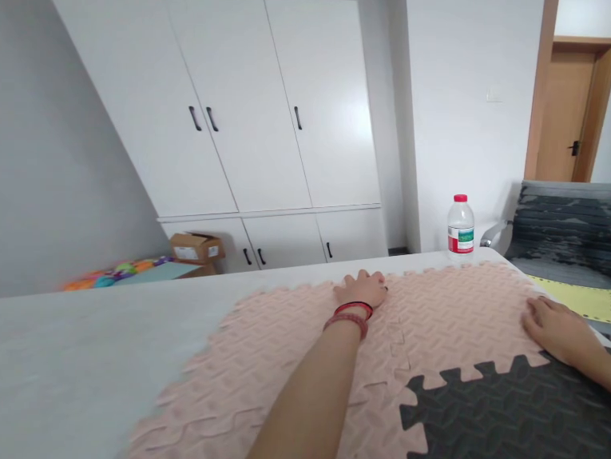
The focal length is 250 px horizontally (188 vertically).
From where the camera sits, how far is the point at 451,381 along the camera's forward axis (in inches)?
11.60

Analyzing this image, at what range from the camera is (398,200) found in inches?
71.26

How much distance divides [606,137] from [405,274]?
352.6 cm

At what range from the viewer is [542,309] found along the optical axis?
0.310 m

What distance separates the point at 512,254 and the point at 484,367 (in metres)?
1.039

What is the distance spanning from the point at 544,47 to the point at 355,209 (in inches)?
53.11

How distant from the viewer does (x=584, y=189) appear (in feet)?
2.271

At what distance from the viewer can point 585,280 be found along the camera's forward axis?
0.678 meters

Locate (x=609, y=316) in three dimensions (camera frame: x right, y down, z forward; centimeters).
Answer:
(88.9, 38.2, 51.6)

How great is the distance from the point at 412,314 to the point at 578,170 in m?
3.680

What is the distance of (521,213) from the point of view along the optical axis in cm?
93.6

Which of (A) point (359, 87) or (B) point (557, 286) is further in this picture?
(A) point (359, 87)

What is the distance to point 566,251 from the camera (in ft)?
2.712

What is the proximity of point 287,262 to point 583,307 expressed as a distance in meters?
1.500

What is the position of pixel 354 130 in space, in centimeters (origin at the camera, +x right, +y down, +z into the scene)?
(20.5, -62.7, 116.0)

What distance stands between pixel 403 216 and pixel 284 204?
89.1 cm

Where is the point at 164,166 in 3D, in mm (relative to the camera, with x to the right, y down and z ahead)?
(-624, -406, 1523)

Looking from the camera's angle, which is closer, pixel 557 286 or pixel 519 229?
pixel 557 286

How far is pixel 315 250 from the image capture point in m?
1.637

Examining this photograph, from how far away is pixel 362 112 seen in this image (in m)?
1.106
